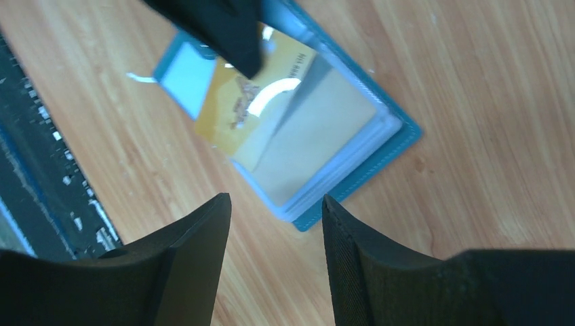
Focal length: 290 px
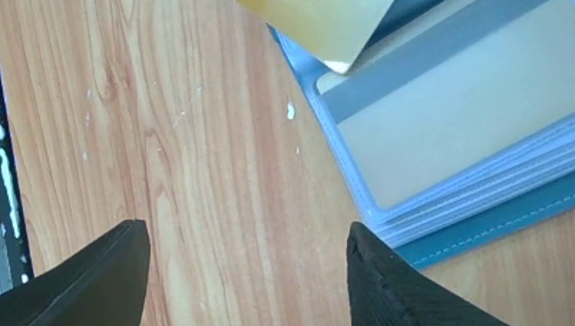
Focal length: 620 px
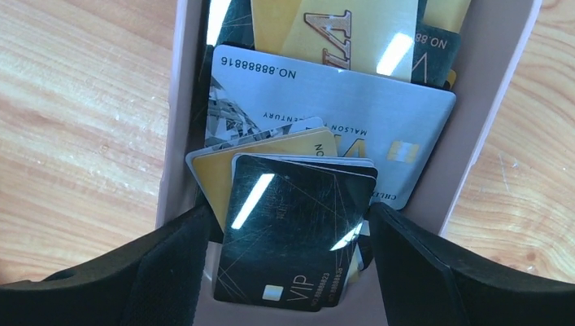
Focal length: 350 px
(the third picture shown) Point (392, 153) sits 0.133 m from the camera.
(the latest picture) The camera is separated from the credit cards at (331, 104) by 0.124 m.
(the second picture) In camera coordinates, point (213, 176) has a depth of 0.257 m.
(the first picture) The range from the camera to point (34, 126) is 0.266 m.
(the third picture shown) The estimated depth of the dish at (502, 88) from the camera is 0.107 m.
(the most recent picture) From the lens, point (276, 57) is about 0.116 m away.
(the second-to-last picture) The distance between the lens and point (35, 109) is 0.279 m.
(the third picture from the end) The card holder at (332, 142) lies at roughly 0.169 m from the camera.
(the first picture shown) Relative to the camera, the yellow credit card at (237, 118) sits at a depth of 0.190 m.
